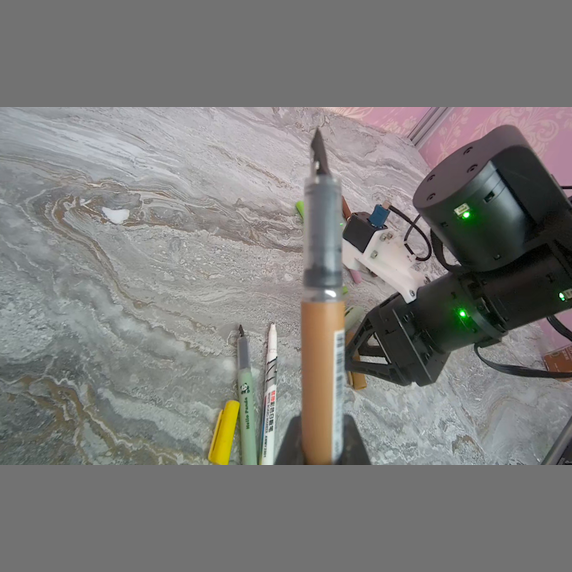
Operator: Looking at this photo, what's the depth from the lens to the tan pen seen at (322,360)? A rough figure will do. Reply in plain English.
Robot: The tan pen seen at (322,360) sits about 0.07 m away.
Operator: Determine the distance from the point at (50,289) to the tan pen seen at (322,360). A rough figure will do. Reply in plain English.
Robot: My estimate is 0.25 m.
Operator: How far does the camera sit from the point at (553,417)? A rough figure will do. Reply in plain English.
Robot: The camera is 0.42 m from the point at (553,417).
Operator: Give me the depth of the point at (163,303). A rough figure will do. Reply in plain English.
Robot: It's roughly 0.27 m from the lens.
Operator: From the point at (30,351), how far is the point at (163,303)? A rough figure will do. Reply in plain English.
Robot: approx 0.08 m
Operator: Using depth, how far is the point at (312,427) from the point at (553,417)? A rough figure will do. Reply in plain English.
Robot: I'd say 0.57 m.
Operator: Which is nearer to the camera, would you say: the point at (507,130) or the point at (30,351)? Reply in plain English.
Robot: The nearer one is the point at (507,130).
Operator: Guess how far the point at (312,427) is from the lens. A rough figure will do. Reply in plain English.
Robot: About 0.07 m from the camera.
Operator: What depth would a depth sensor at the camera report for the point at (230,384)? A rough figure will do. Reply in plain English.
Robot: Looks like 0.26 m.
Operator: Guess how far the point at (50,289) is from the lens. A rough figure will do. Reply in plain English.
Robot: Looks like 0.24 m.
